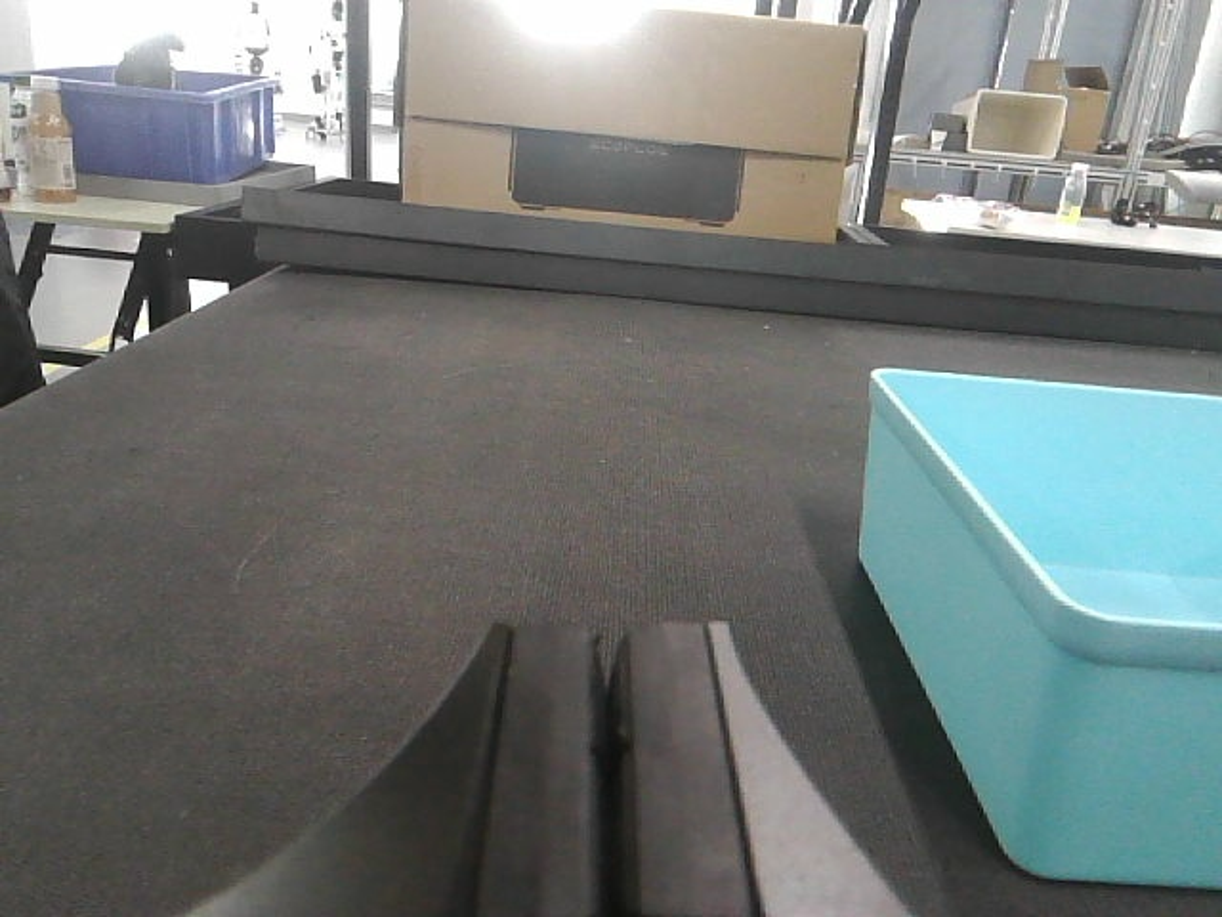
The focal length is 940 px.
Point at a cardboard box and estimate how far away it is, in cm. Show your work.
Location: (707, 123)
Opposite edges: (405, 96), (852, 135)
Span in the image = √((852 − 405)² + (135 − 96)²) = 449 px
Physical span ≈ 45.7 cm
Distance = focal length × physical span ÷ span in the image = 940 × 45.7 ÷ 449 = 95.7 cm
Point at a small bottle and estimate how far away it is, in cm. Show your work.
Location: (52, 170)
Opposite edges: (49, 76), (54, 202)
Span in the image = √((54 − 49)² + (202 − 76)²) = 126 px
Physical span ≈ 18.2 cm
Distance = focal length × physical span ÷ span in the image = 940 × 18.2 ÷ 126 = 135.8 cm
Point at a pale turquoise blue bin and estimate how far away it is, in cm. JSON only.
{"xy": [1041, 516], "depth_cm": 49.5}
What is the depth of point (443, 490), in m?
0.533
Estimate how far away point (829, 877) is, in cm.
7.3
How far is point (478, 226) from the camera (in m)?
0.973
